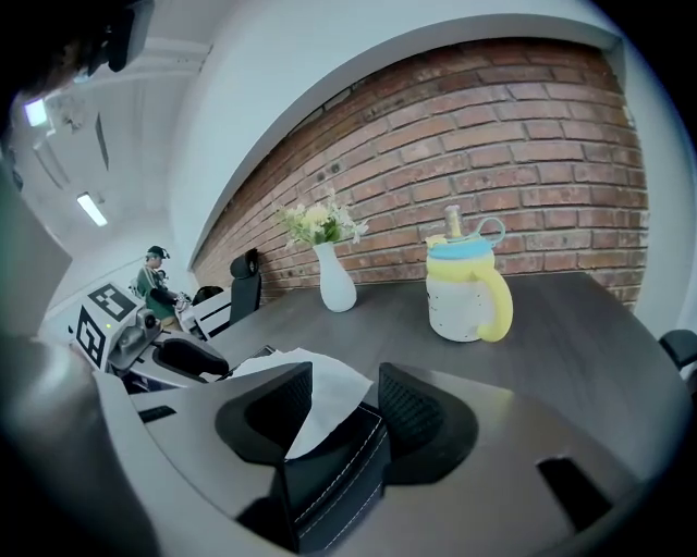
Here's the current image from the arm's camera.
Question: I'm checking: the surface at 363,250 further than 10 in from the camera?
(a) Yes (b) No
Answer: a

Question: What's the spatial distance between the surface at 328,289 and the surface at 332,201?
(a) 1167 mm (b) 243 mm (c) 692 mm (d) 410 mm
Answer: b

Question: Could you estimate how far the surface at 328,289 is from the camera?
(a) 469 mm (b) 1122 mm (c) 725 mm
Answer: a

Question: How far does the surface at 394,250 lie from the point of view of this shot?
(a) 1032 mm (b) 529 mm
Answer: b

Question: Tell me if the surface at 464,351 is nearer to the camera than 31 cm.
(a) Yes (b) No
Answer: a

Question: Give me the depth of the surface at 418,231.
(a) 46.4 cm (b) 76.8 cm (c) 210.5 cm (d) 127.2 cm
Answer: a

